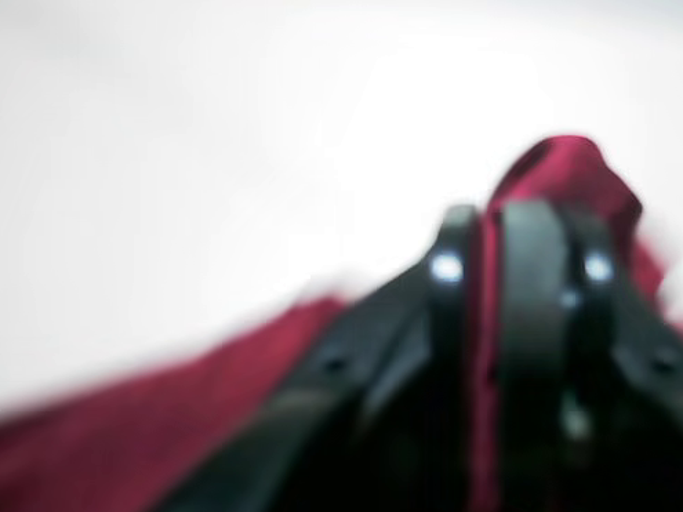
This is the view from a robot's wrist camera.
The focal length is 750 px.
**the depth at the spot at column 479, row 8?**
about 473 mm

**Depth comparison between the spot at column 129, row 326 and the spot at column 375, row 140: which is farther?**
the spot at column 375, row 140

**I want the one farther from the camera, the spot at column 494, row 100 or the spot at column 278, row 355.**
the spot at column 494, row 100

